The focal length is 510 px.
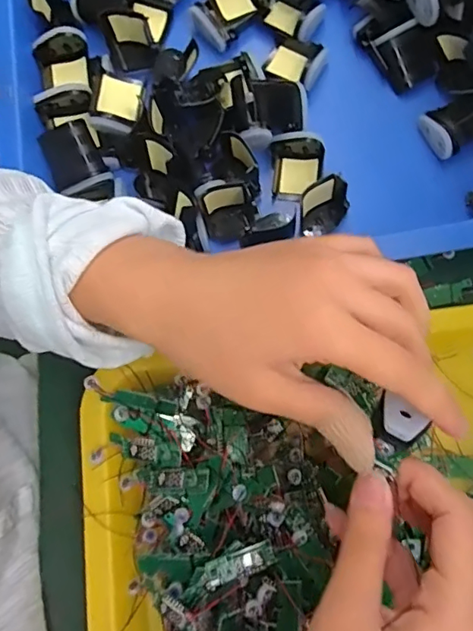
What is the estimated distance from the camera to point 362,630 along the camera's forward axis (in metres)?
0.184

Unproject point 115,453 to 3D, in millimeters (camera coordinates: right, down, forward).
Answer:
(-65, 74, 300)

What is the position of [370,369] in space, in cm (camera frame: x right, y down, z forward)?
(5.2, 1.9, 18.8)

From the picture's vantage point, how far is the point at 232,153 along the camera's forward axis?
1.082 ft

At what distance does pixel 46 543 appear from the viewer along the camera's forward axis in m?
0.322

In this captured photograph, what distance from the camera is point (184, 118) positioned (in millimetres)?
344

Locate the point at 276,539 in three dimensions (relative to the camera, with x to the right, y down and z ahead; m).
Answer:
(0.024, 0.113, 0.272)

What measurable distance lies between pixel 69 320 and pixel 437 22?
0.292m

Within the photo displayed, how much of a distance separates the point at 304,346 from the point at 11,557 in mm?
228

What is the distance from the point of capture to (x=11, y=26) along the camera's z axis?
0.329 meters

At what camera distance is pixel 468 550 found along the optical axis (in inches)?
7.15

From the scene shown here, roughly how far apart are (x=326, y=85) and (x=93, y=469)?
299 millimetres

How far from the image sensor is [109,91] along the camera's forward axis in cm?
32.6

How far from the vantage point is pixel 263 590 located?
268mm

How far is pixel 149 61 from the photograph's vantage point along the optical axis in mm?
347
